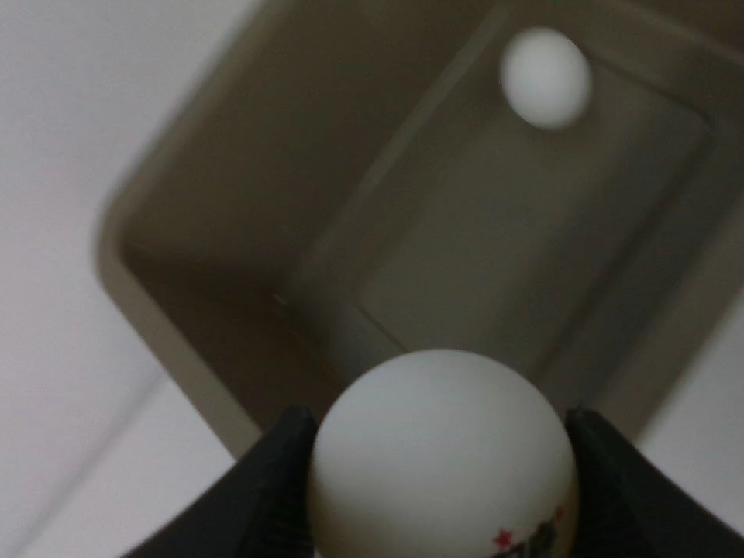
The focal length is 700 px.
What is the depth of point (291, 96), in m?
0.327
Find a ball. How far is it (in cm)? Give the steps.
Location: (442, 463)
Edge pixels: (312, 454), (573, 454)
Span in pixels = 573 - 312 = 261 px
Physical span ≈ 3.8 cm
Depth = focal length × physical span / span in pixels = 700 × 3.8 / 261 = 10.2 cm
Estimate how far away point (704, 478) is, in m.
0.284
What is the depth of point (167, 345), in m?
0.287
